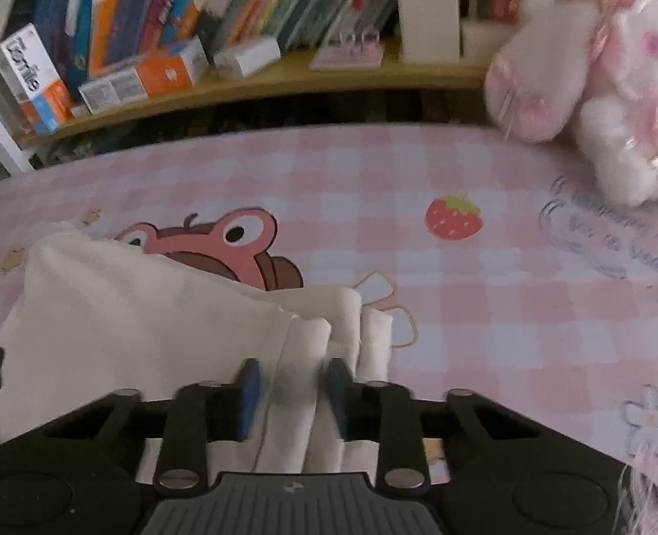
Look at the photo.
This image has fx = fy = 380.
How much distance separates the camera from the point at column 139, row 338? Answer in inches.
6.6 in
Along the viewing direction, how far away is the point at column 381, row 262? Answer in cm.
22.4 cm
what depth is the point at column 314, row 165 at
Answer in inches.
11.4 in
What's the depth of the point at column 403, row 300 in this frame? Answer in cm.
20.7 cm
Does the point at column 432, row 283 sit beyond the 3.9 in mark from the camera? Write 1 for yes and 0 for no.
1
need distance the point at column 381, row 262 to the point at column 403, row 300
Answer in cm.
2.8 cm
